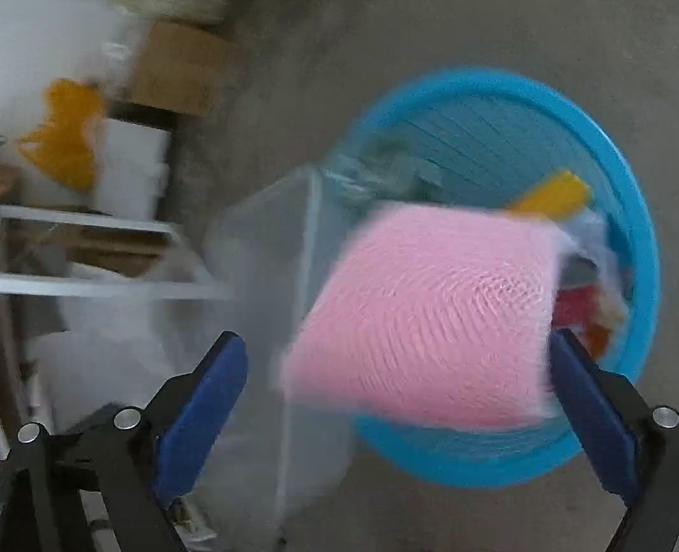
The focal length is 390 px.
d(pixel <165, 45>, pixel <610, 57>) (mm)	1187
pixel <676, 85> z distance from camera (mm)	249
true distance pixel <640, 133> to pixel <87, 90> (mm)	1825
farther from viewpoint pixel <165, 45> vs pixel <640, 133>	pixel <165, 45>
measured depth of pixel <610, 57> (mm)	303
